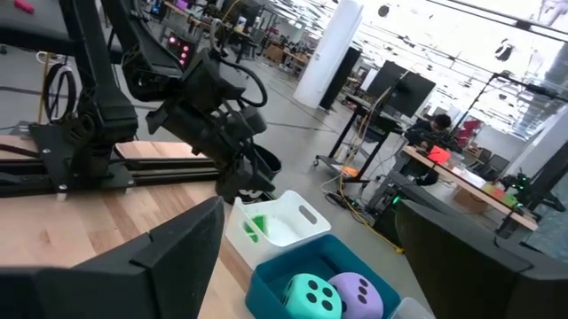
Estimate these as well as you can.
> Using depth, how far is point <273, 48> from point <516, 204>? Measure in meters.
5.244 meters.
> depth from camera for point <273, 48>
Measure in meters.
6.326 meters.
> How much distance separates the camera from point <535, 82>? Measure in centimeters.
463.0 centimeters.
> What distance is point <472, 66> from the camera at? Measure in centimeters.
496.2 centimeters.
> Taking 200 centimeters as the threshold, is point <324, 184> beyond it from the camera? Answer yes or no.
Yes.
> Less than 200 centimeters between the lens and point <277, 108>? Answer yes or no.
No.
